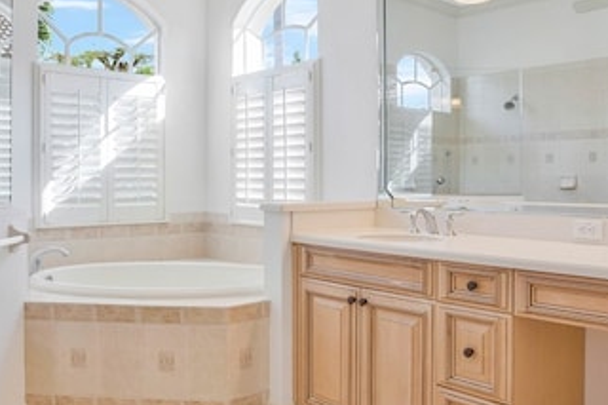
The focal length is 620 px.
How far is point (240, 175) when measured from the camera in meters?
4.30

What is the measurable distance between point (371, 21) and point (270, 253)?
1.38 metres

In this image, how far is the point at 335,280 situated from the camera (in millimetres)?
2696

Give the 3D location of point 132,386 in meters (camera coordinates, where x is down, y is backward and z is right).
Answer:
(0.83, -2.90, -0.78)

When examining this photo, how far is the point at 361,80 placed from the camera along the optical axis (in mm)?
3394

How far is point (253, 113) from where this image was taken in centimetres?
419

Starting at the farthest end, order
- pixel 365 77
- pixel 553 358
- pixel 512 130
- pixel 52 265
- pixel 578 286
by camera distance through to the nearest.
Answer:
pixel 52 265 → pixel 365 77 → pixel 512 130 → pixel 553 358 → pixel 578 286

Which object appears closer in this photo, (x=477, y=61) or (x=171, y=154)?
(x=477, y=61)

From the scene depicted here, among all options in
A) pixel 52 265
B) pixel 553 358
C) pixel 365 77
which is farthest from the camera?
pixel 52 265

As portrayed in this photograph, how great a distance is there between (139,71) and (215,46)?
567mm

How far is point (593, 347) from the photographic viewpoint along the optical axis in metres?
2.40

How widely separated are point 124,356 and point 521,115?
2080 mm

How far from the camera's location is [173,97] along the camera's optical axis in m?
4.42

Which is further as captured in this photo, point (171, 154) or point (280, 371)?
point (171, 154)

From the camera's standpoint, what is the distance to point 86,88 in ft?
13.3

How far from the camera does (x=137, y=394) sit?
9.50 feet

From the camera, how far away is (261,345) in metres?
2.94

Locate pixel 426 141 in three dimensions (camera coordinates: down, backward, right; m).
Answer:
(-0.31, -3.10, 0.62)

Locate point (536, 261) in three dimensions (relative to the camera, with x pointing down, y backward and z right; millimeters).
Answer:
(181, -1957, 733)

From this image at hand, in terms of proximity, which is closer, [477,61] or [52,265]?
[477,61]

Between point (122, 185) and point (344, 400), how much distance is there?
2.30 metres

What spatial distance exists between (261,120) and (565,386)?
2.51 meters

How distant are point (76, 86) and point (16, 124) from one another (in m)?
0.47
